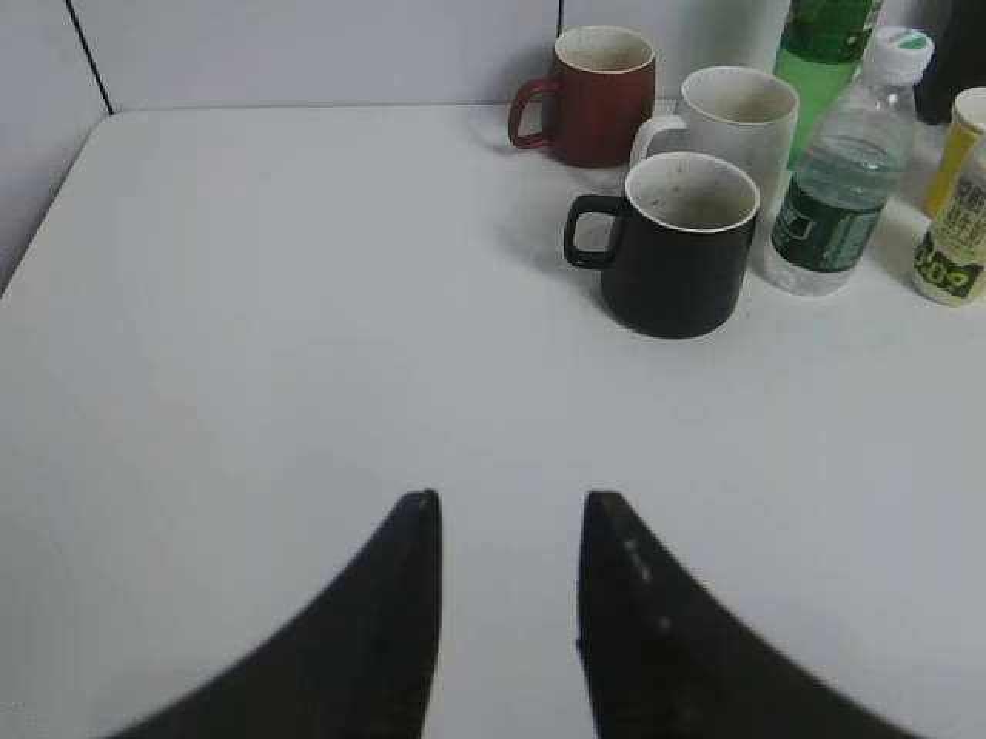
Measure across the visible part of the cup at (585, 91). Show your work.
Real size: about 9.0 cm
Edges: (541, 78), (650, 112)
Apparent size = sqrt((650 - 541)^2 + (112 - 78)^2) = 114 px
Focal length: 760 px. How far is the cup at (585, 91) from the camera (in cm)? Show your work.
Depth = focal length * real size / apparent size = 760 * 9.0 / 114 = 60.0 cm
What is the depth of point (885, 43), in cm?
40.8
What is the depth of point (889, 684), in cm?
33.8
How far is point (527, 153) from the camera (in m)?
0.635
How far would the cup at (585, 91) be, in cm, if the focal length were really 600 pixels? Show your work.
Depth = focal length * real size / apparent size = 600 * 9.0 / 114 = 47.4 cm
